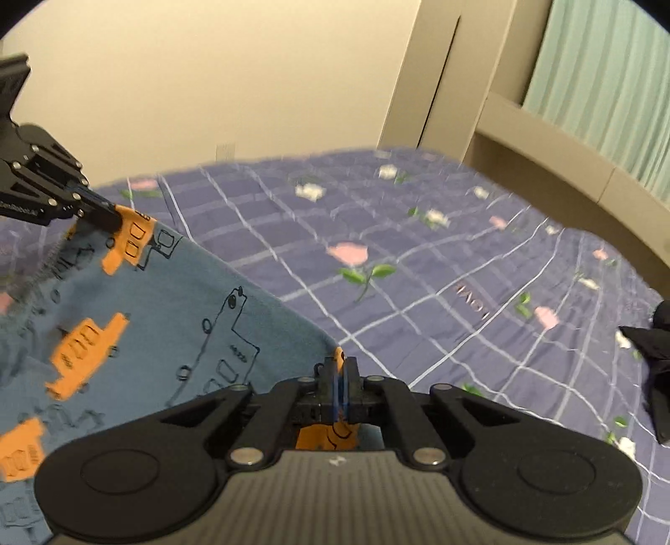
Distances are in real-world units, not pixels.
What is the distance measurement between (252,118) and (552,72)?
1.70m

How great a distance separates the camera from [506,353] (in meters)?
0.30

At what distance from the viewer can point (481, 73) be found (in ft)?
3.67

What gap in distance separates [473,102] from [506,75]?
281mm

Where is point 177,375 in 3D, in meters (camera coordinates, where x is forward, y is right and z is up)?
(0.170, -0.100, -0.052)

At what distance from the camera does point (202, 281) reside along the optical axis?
0.18 meters

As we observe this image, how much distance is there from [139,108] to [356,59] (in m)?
1.04

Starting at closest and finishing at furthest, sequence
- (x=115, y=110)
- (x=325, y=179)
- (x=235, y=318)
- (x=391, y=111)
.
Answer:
(x=235, y=318)
(x=325, y=179)
(x=115, y=110)
(x=391, y=111)

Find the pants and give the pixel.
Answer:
(138, 318)

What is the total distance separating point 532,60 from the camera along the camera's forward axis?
45.62 inches

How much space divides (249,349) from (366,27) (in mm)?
1641

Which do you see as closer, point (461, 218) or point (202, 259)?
point (202, 259)

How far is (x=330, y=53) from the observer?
113.6cm

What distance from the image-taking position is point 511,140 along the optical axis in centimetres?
117.6

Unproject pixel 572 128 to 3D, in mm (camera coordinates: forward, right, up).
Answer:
(1207, 1334, 928)

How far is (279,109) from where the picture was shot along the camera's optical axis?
3.962 feet

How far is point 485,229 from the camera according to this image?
554 mm
